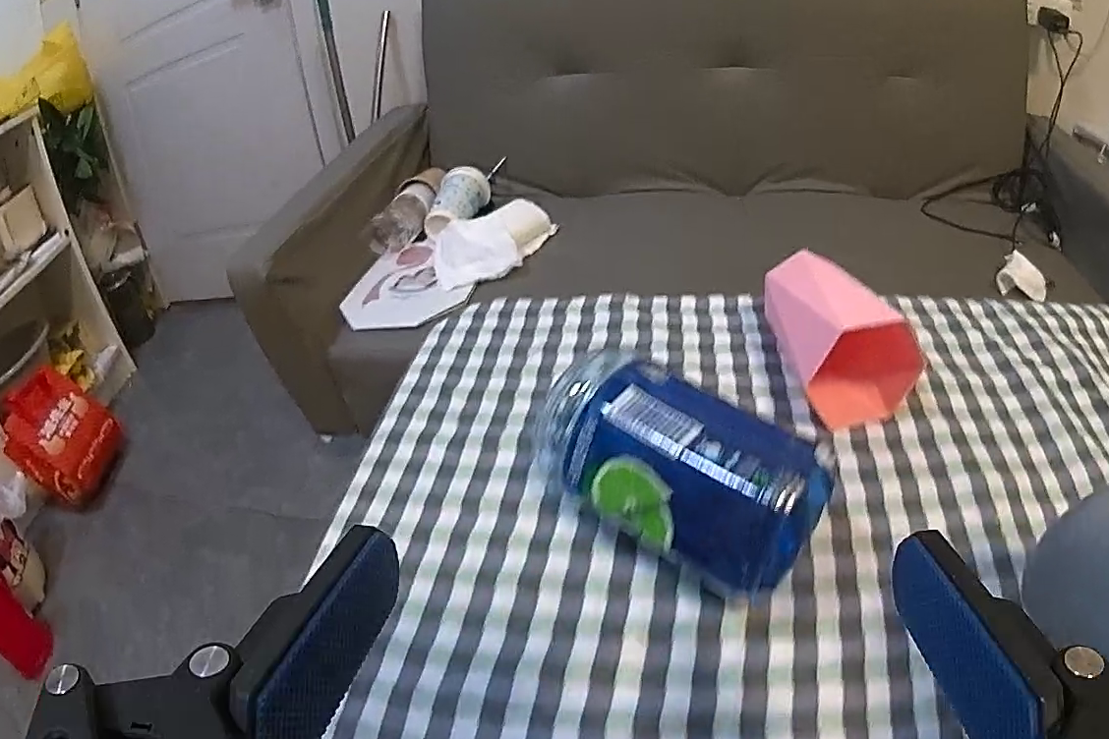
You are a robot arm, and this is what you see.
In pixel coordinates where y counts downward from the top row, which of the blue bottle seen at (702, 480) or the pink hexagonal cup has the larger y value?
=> the blue bottle
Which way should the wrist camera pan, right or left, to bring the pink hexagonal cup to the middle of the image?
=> right
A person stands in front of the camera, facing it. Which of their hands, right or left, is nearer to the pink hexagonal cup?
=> left
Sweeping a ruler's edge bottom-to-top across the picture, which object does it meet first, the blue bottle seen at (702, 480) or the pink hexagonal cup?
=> the blue bottle
